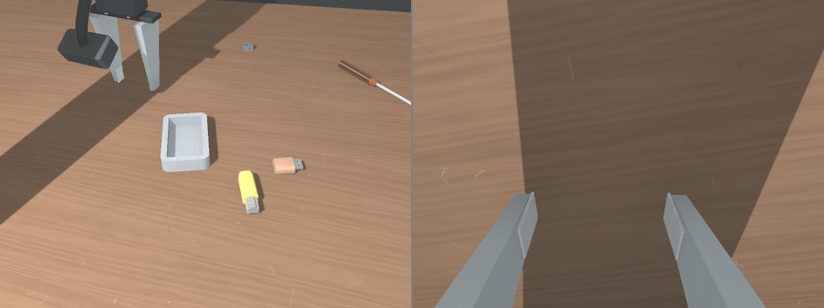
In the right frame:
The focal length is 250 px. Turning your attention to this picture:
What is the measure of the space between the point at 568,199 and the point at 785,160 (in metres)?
0.094

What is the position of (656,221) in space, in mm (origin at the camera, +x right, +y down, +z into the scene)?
(18, 33, 125)

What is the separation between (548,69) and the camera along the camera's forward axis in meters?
0.085

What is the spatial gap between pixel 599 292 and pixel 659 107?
0.119 meters

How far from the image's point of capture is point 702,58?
0.088 metres

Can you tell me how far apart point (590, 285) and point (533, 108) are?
0.364 feet

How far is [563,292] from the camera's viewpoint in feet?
0.493

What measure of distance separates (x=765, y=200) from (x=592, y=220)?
3.16 inches

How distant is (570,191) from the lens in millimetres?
112

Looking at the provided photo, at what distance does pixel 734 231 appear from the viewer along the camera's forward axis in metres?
0.132

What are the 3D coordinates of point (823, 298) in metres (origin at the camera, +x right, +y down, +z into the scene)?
(0.126, 0.089, 0.168)

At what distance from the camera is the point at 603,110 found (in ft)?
0.309

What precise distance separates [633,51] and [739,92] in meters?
0.041

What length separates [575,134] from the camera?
9.8 centimetres

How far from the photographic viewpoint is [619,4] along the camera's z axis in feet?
0.254

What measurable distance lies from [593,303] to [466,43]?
0.156m

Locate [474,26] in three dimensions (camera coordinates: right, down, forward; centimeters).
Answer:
(-4.5, -4.0, 7.6)

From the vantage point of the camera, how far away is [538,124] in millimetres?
95
